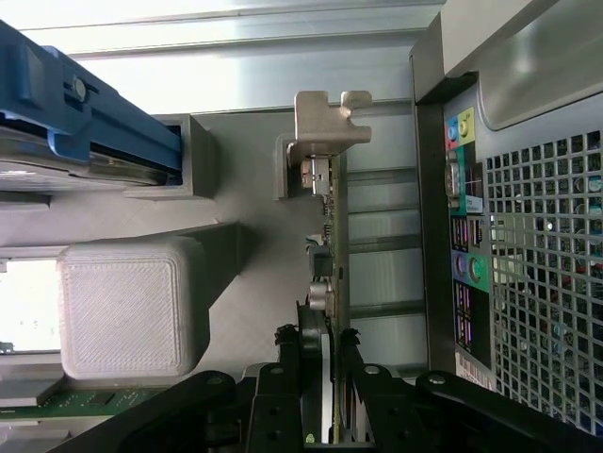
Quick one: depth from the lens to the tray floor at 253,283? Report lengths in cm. 21.8 cm or so.
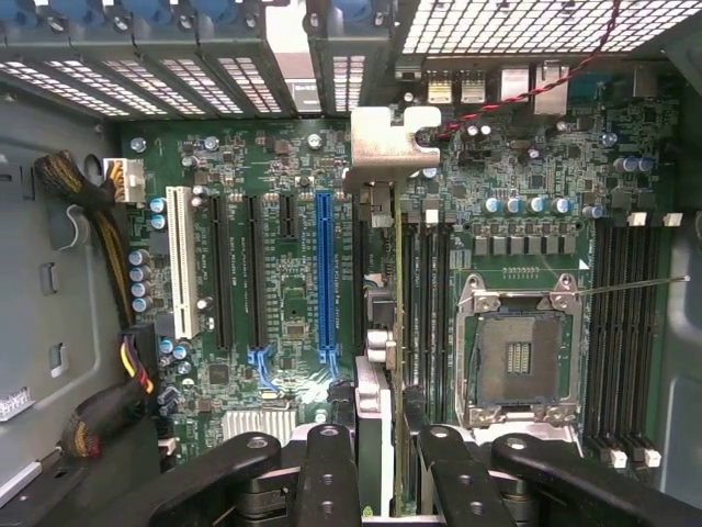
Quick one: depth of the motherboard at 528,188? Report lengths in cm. 25.0 cm or so.
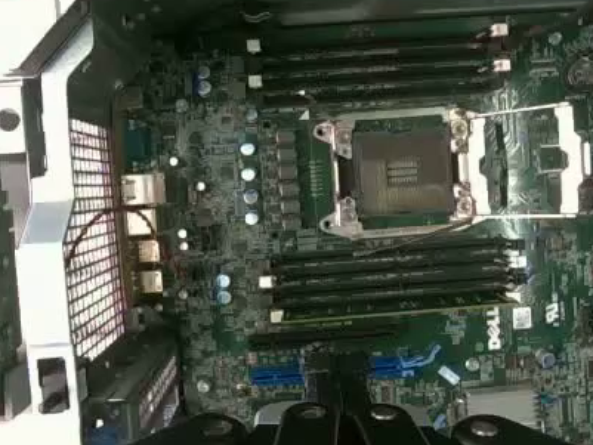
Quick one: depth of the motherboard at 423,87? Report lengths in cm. 34.6 cm or so.
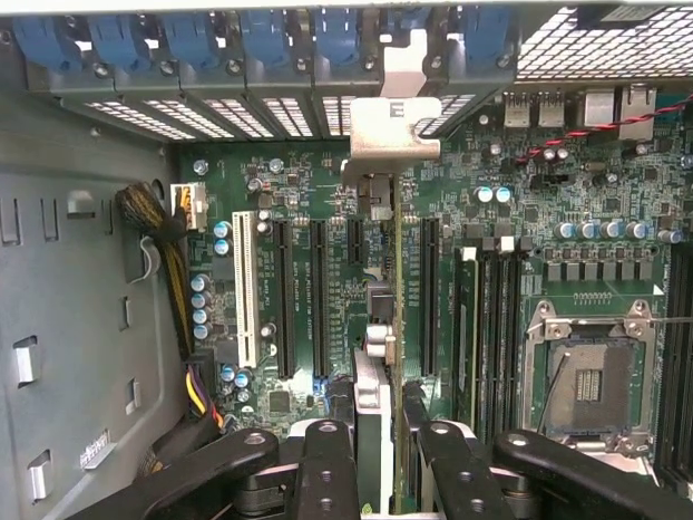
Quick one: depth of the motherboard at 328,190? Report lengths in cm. 24.4 cm or so.
